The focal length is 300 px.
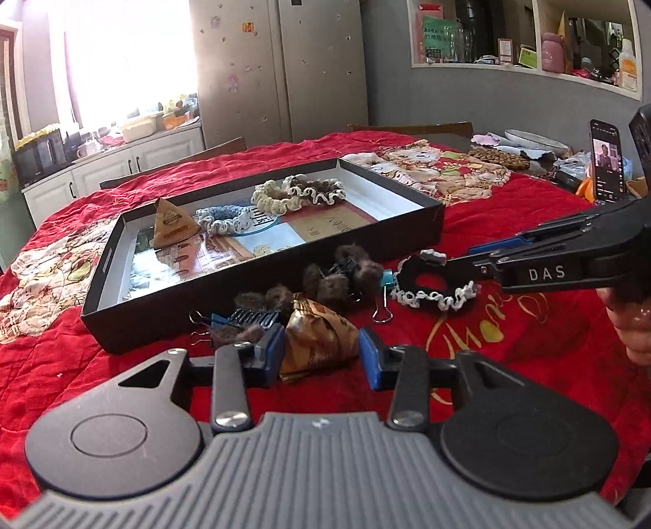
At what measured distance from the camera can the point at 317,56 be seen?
1.343 m

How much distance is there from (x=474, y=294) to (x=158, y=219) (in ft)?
1.031

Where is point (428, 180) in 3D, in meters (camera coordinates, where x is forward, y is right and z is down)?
(0.438, 0.165, -0.120)

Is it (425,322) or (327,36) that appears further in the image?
(327,36)

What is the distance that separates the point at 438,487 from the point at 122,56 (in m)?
2.575

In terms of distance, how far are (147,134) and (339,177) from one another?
177.6 centimetres

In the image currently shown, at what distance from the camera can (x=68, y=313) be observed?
227 mm

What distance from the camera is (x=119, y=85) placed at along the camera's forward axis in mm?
1587

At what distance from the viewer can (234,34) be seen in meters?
1.134

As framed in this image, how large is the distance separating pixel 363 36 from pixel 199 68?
3.168 feet

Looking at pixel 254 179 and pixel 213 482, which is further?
pixel 254 179

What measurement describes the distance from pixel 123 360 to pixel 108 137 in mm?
2017

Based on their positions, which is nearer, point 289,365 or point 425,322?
point 289,365

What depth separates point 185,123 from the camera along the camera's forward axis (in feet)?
5.440

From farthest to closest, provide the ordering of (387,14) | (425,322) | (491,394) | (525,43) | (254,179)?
(525,43), (387,14), (254,179), (425,322), (491,394)

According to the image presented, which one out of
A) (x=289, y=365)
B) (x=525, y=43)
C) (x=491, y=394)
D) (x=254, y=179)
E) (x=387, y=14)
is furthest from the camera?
(x=525, y=43)

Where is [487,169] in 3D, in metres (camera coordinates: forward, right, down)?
(0.474, 0.300, -0.161)

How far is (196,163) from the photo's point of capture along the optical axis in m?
0.616

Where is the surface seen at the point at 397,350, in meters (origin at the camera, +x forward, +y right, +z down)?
(0.100, 0.026, 0.032)

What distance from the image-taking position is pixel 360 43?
1.379 meters

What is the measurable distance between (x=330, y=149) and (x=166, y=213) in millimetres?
430

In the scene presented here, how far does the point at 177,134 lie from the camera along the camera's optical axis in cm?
158.4

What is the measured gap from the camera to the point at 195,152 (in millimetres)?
1670
